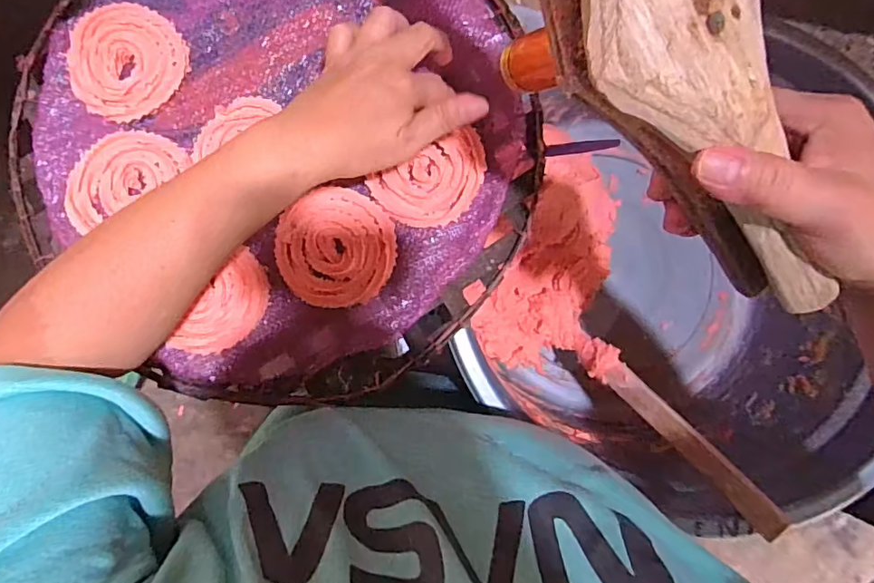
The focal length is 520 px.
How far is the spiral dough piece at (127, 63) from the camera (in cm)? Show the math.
Opposite edges: (65, 63), (189, 63)
Physical span ≈ 9.2 cm
Apparent span = 189 − 65 = 124 px
Depth = focal length × physical span / apparent span = 520 × 9.2 / 124 = 38.6 cm
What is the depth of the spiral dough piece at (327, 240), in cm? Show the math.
Opposite edges: (274, 248), (397, 248)
Physical span ≈ 8.7 cm
Apparent span = 397 − 274 = 123 px
Depth = focal length × physical span / apparent span = 520 × 8.7 / 123 = 36.8 cm
